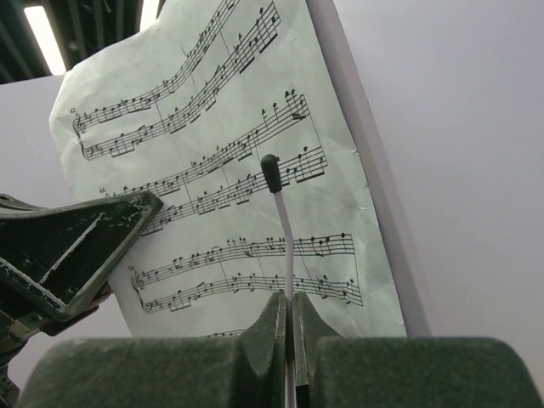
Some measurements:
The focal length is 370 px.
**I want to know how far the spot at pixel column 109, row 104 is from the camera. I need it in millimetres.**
Roughly 224 millimetres.

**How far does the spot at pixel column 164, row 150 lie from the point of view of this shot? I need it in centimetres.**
Roughly 22.5 centimetres.

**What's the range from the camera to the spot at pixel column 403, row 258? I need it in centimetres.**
Roughly 12.7 centimetres.

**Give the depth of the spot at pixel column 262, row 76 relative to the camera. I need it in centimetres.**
Roughly 15.6 centimetres.

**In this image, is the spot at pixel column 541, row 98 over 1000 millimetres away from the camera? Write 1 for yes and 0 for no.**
0

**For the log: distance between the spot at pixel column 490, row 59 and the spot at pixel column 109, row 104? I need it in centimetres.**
Roughly 54.0 centimetres.

